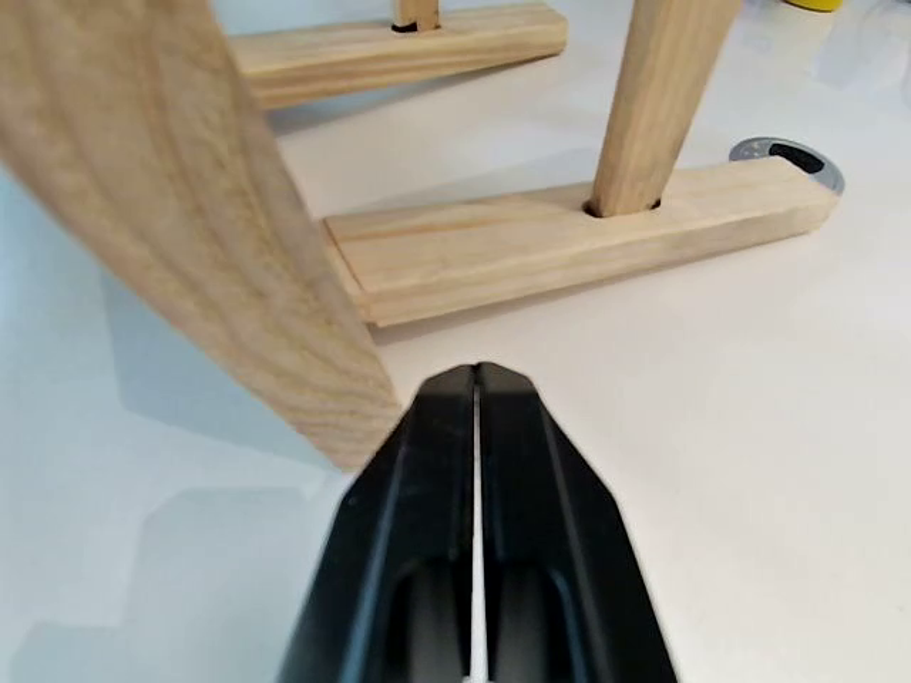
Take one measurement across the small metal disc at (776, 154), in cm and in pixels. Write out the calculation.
Actual size ≈ 5.7 cm
Edges: (739, 143), (843, 176)
Size in the image = √((843 − 739)² + (176 − 143)²) = 109 px
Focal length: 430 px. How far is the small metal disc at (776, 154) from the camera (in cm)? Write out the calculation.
Distance from the camera = focal length × actual size / size in the image = 430 × 5.7 / 109 = 22.5 cm
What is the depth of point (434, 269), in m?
0.142
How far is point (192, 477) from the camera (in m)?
0.129
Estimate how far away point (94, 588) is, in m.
0.114
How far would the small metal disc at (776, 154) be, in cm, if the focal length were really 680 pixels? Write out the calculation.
Distance from the camera = focal length × actual size / size in the image = 680 × 5.7 / 109 = 35.6 cm
